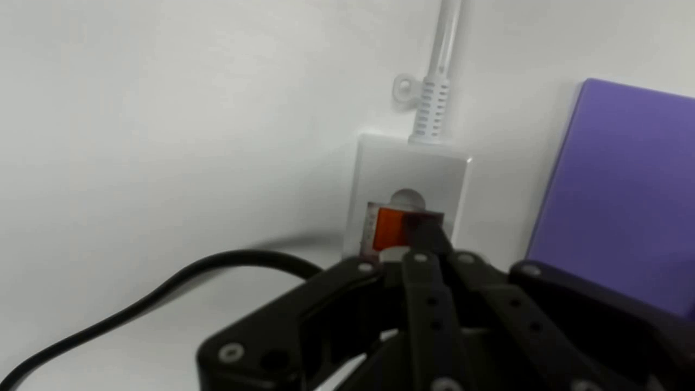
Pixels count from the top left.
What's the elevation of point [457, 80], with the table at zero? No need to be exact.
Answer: 0 mm
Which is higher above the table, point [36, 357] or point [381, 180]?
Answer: Point [381, 180]
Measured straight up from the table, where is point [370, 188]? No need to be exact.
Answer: 30 mm
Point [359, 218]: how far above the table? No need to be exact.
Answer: 29 mm
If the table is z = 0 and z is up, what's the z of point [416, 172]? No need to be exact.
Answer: 31 mm
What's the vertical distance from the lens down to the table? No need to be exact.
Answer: 206 mm
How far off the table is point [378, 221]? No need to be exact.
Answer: 34 mm
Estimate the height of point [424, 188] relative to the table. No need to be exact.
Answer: 32 mm
